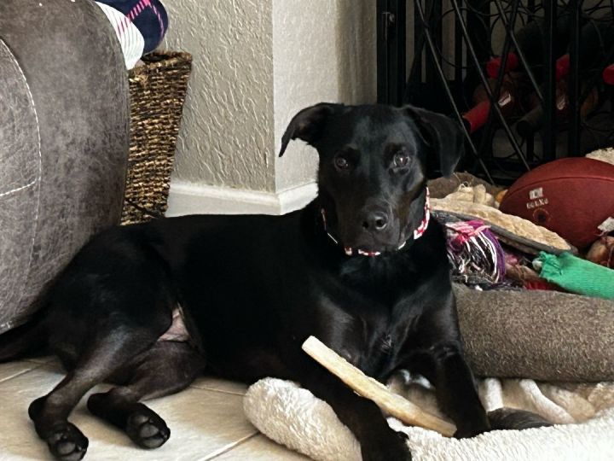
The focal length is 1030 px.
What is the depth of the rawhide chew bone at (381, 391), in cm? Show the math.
Opposite edges: (302, 345), (450, 437)
Physical size ≈ 33.9 cm
Apparent size = √((450 − 302)² + (437 − 345)²) = 174 px
Depth = focal length × physical size ÷ apparent size = 1030 × 33.9 ÷ 174 = 200.7 cm
